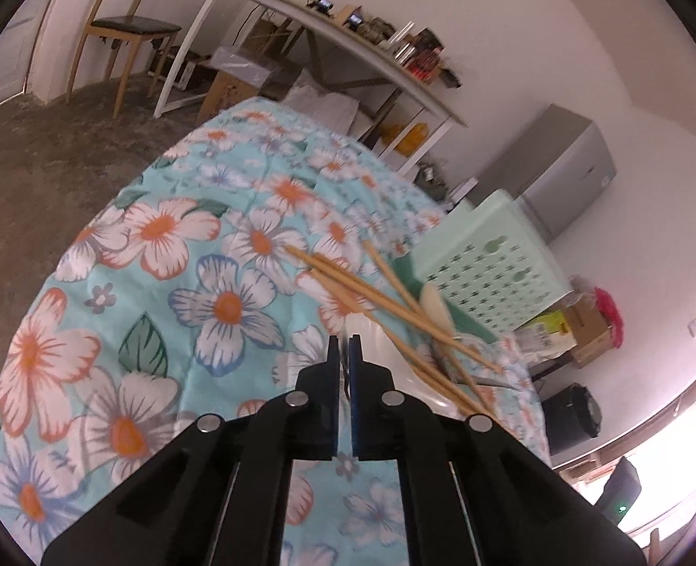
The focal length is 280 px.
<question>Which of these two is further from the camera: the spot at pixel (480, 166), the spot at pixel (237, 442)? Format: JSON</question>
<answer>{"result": "spot at pixel (480, 166)"}</answer>
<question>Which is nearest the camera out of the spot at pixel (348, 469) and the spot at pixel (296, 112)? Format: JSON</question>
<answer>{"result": "spot at pixel (348, 469)"}</answer>
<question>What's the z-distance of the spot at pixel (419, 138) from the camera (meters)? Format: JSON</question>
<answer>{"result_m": 1.81}</answer>
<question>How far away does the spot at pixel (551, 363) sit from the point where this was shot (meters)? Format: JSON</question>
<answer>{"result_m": 1.48}</answer>
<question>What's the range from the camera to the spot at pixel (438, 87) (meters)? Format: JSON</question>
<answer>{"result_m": 1.72}</answer>
